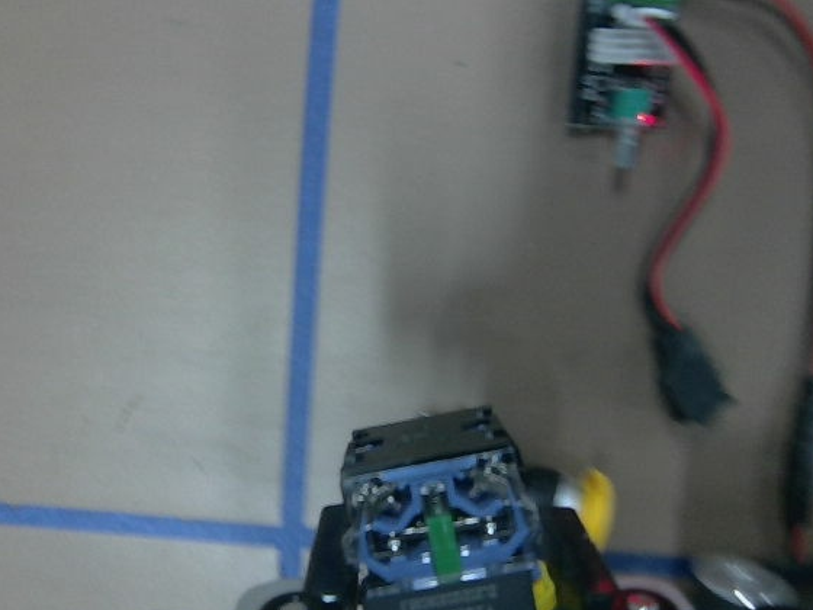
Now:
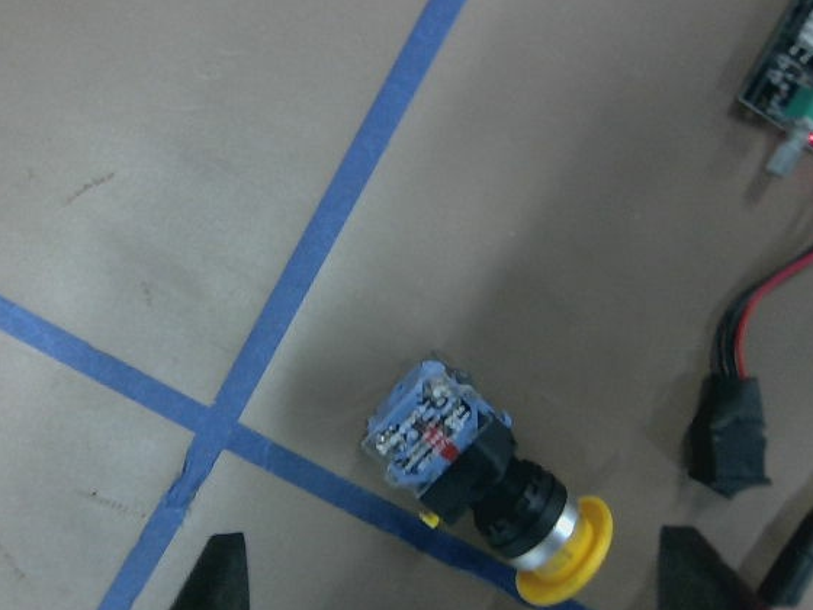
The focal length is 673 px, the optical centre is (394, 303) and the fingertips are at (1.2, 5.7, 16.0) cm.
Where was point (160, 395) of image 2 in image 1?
[242, 533]
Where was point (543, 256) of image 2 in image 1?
[471, 306]
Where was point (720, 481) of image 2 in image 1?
[691, 416]
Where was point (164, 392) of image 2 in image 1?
[244, 530]
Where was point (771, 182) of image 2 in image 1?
[625, 172]
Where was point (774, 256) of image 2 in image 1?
[661, 222]
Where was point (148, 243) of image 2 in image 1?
[186, 431]
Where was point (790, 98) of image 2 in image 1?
[610, 103]
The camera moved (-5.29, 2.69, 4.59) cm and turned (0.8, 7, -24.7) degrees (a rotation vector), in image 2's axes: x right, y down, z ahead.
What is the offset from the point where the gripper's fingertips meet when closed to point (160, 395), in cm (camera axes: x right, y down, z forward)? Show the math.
Same point in image 1: (242, 533)
Lens distortion: small
Without the rotation = (242, 533) rotated by (-0.8, -7, 24.7) degrees = (64, 447)
Disparity in x = 64 - 160 = -96 px
Pixels from centre = 64 - 394 = -330 px
Depth = (focal length * move right - pixels from centre * move ahead) / disparity = (673 * (-5.29) - (-330) * 4.59) / (-96) = (-3560.17 - (-1514.7)) / (-96) = -2045.47 / (-96) = 21.3 cm
Right of the camera = (x - centre x) * depth / focal length = (160 - 394) * 21.3 / 673 = -7.4 cm
Down from the camera = (y - centre y) * depth / focal length = (395 - 303) * 21.3 / 673 = 2.9 cm
From the fingertips = (right, down, depth) - fingertips = (-7.4, 2.9, 21.3) - (1.2, 5.7, 16.0) = (-8.6, -2.8, 5.3) cm
Between the fingers? no
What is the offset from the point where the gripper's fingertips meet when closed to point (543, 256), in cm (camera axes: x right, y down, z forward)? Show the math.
Same point in image 1: (471, 306)
Lens distortion: small
Without the rotation = (471, 306) rotated by (-0.8, -7, 24.7) degrees = (381, 329)
Disparity in x = 381 - 543 = -162 px
Pixels from centre = 381 - 394 = -13 px
Depth = (focal length * move right - pixels from centre * move ahead) / disparity = (673 * (-5.29) - (-13) * 4.59) / (-162) = (-3560.17 - (-59.67)) / (-162) = -3500.5 / (-162) = 21.6 cm
Right of the camera = (x - centre x) * depth / focal length = (543 - 394) * 21.6 / 673 = 4.8 cm
Down from the camera = (y - centre y) * depth / focal length = (256 - 303) * 21.6 / 673 = -1.5 cm
From the fingertips = (right, down, depth) - fingertips = (4.8, -1.5, 21.6) - (1.2, 5.7, 16.0) = (3.6, -7.2, 5.6) cm
Between the fingers? no
